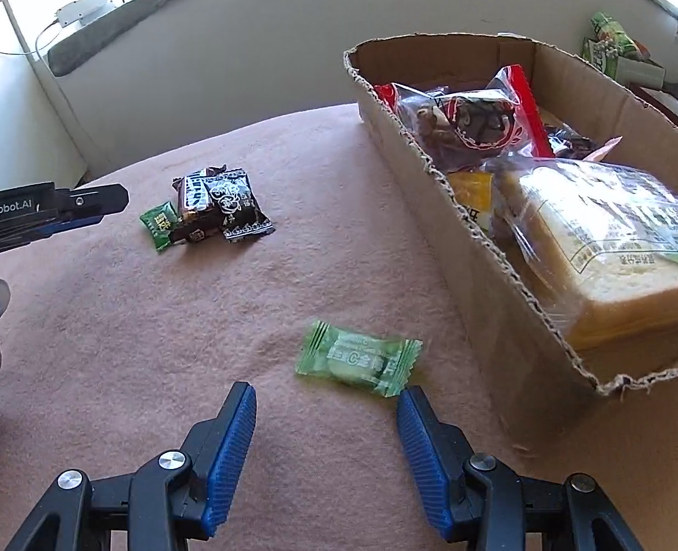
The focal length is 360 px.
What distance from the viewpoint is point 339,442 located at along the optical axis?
11.6 cm

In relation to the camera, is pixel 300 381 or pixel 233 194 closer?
pixel 300 381

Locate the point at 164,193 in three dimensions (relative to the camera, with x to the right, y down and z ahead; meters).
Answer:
(-0.135, -0.066, 0.249)

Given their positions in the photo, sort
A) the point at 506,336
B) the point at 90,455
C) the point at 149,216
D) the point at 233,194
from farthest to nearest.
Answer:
the point at 149,216 → the point at 233,194 → the point at 90,455 → the point at 506,336

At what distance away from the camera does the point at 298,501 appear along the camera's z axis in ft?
0.338

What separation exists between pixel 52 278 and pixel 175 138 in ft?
1.807

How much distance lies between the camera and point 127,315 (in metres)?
0.177

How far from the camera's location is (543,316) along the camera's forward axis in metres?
0.065

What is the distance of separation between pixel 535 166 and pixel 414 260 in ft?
0.242

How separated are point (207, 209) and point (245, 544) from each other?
0.171 metres

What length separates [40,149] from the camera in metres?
0.517

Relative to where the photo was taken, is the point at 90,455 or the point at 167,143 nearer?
the point at 90,455

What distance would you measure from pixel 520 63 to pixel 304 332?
0.275m

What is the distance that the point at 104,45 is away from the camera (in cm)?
47.6

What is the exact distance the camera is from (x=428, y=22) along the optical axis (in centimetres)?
53.7

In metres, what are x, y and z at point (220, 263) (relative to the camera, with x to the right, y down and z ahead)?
(-0.064, -0.007, 0.188)

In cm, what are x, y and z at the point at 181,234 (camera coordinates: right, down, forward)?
(-9.2, -2.5, 19.4)

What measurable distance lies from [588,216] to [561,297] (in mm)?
37

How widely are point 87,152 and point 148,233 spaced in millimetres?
666

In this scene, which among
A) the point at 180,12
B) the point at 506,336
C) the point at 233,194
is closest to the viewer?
the point at 506,336

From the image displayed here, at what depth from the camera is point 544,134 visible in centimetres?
15.2

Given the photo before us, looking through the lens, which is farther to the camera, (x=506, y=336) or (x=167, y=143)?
(x=167, y=143)

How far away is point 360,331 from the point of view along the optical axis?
14.6cm
